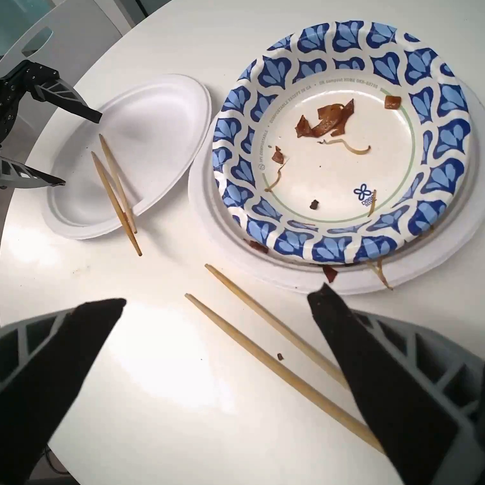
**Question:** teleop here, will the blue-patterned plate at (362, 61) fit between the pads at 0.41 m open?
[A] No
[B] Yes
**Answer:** B

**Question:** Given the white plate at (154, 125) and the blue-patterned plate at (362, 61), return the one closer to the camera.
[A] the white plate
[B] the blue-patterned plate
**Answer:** B

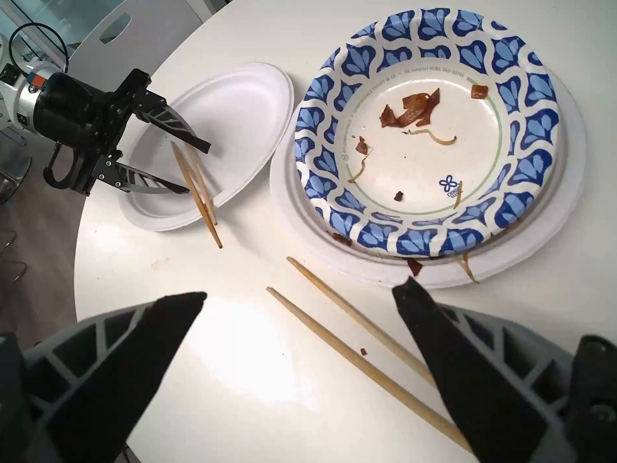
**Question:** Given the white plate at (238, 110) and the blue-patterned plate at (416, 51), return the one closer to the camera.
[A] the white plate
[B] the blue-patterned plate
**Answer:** B

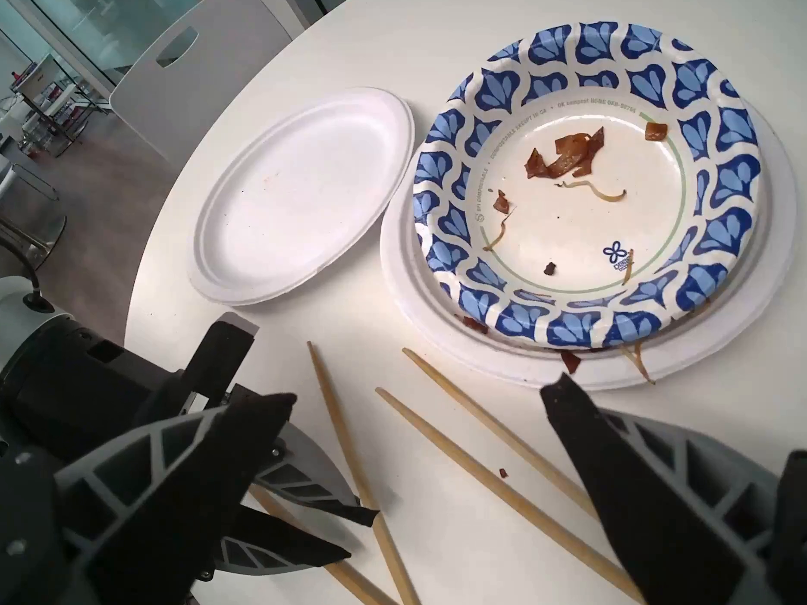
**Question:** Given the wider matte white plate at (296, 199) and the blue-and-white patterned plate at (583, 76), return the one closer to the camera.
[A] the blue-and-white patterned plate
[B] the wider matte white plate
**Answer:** A

